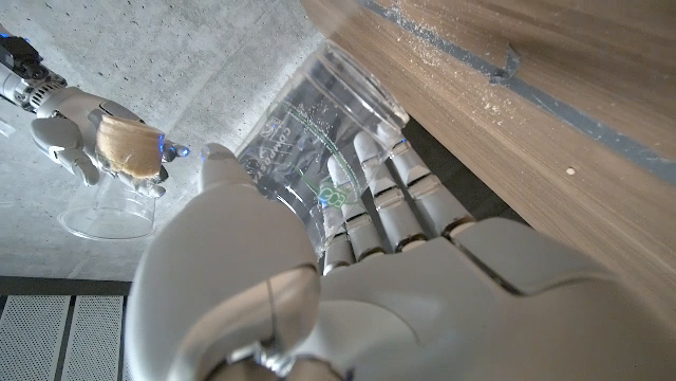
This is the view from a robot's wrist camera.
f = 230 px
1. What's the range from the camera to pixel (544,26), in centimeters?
I'd say 15 centimeters.
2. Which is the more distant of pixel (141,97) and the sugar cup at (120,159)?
It's pixel (141,97).
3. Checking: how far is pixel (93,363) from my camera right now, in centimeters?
101 centimeters from the camera.
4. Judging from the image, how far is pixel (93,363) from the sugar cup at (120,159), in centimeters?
Estimated: 128 centimeters.
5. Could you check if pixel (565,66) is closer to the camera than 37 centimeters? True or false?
true
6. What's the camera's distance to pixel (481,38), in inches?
About 8 inches.
